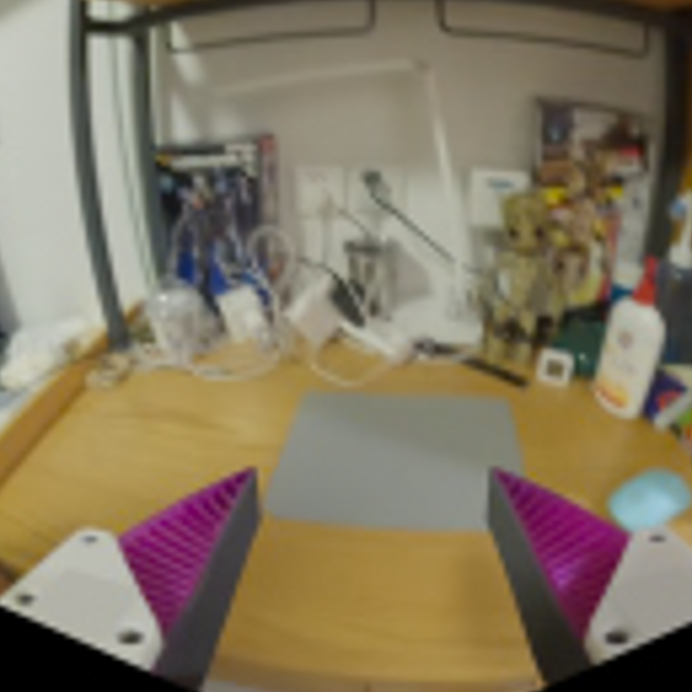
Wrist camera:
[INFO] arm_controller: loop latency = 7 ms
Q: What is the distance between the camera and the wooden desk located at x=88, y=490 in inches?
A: 18.0
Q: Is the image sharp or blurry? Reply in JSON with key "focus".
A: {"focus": "blurry"}
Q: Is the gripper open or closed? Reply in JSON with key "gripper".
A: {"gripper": "open"}
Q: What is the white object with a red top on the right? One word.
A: Bottle
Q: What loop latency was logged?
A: The logged loop latency was 7 ms.
